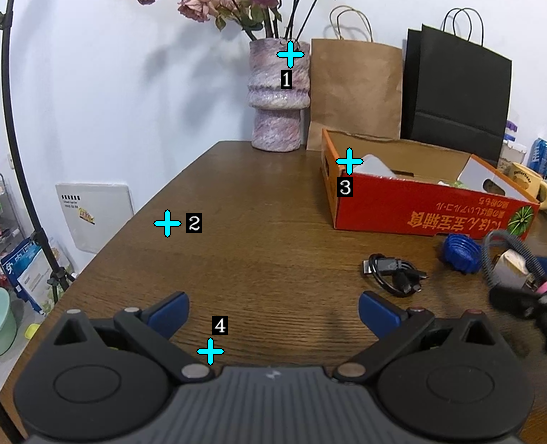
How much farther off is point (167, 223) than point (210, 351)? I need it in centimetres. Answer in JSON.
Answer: {"estimate_cm": 13.9}
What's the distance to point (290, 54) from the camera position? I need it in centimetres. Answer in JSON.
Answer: {"estimate_cm": 43.9}
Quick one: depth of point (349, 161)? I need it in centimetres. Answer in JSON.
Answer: {"estimate_cm": 48.0}
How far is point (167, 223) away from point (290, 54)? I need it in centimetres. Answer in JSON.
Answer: {"estimate_cm": 38.6}
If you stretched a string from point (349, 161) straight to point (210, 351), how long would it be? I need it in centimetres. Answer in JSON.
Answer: {"estimate_cm": 41.9}
